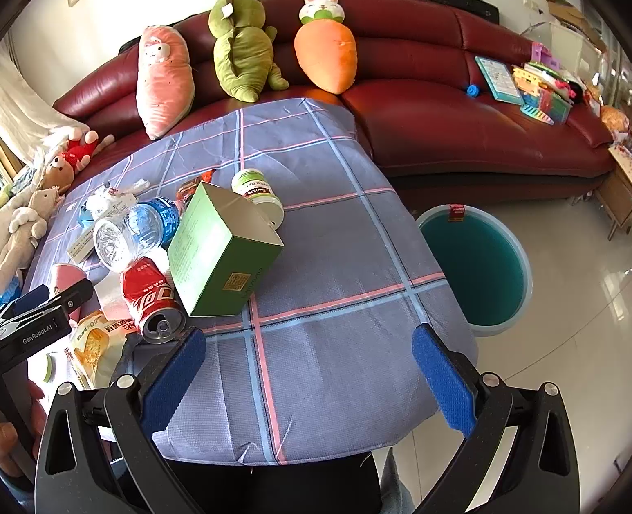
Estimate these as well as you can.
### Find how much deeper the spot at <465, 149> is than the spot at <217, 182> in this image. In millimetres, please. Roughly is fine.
~202 mm

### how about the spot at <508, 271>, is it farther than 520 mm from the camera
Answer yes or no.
No

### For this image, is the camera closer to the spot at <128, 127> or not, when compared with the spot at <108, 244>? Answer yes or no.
No

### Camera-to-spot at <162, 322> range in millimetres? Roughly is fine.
~219 mm

